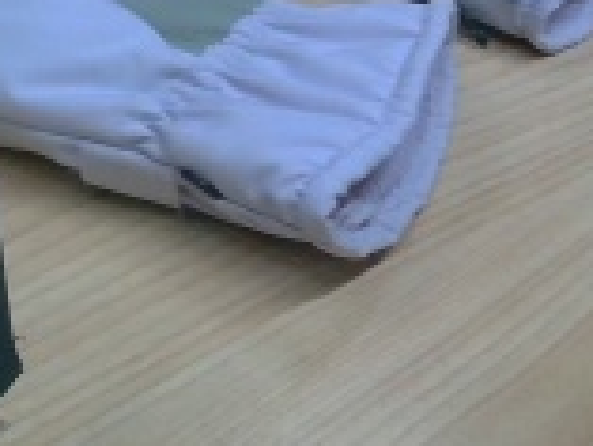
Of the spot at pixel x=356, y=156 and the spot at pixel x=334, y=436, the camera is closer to the spot at pixel x=334, y=436.
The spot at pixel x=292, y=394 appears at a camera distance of 16.7 cm.
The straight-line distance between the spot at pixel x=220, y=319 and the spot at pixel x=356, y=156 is 4.7 cm.
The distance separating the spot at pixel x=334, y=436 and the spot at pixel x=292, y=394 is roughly 1.3 cm.
